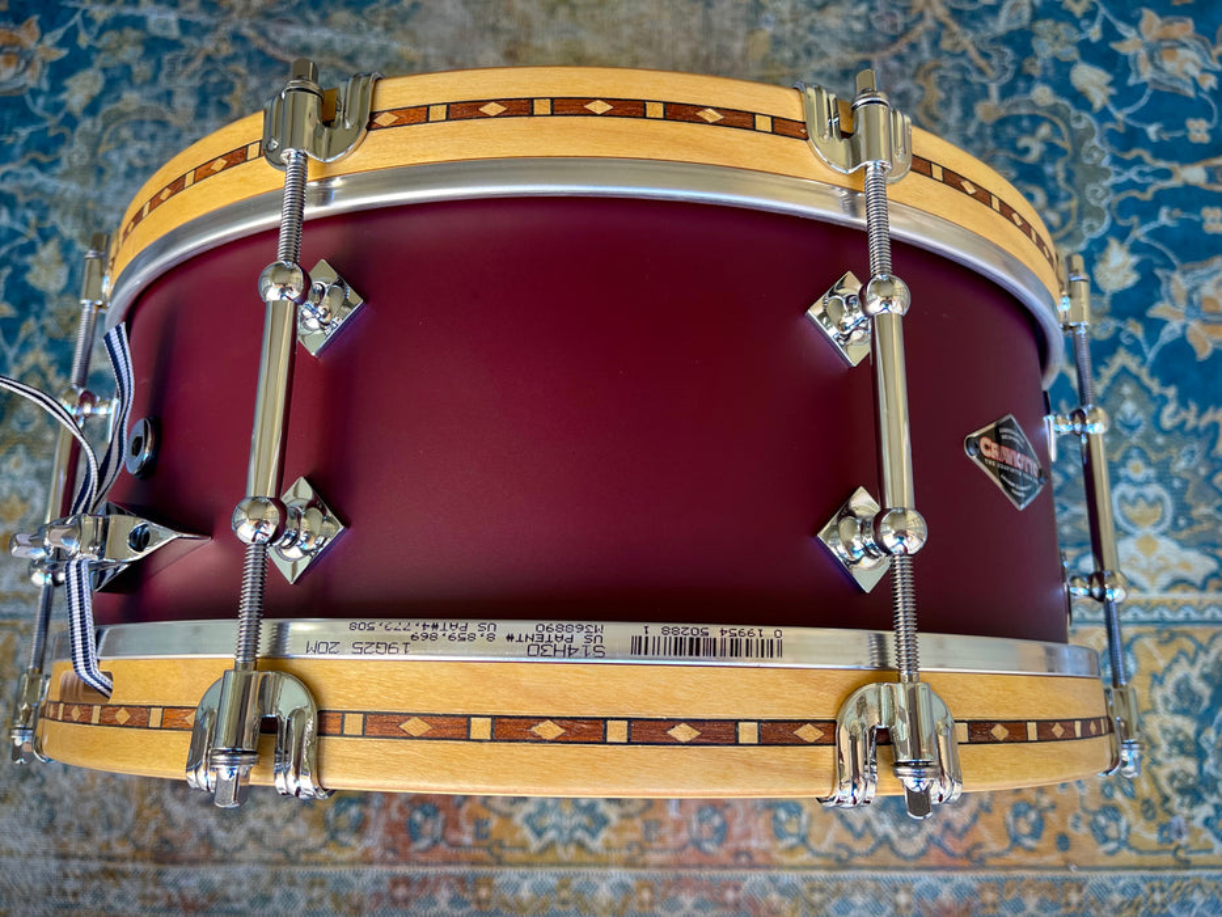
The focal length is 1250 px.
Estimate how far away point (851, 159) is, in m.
0.464
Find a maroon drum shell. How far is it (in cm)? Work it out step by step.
Position in the image: (587, 426)
Endpoints: (135, 406), (1045, 446)
Span in pixels = sqrt((1045 - 135)**2 + (446 - 406)**2) = 911 px
Real span ~ 32.9 cm
Distance = focal length * real span / span in pixels = 1250 * 32.9 / 911 = 45.1 cm
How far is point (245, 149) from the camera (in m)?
0.485
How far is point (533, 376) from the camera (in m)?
0.442
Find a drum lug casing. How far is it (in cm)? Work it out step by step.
Position in the image: (325, 308)
Endpoints: (311, 355), (334, 269)
Span in pixels = sqrt((334 - 311)**2 + (355 - 269)**2) = 89 px
Real span ~ 3.3 cm
Distance = focal length * real span / span in pixels = 1250 * 3.3 / 89 = 46.3 cm
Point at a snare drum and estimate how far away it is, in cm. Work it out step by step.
Position in the image: (590, 453)
Endpoints: (134, 414), (1037, 469)
Span in pixels = sqrt((1037 - 134)**2 + (469 - 414)**2) = 905 px
Real span ~ 32.7 cm
Distance = focal length * real span / span in pixels = 1250 * 32.7 / 905 = 45.2 cm
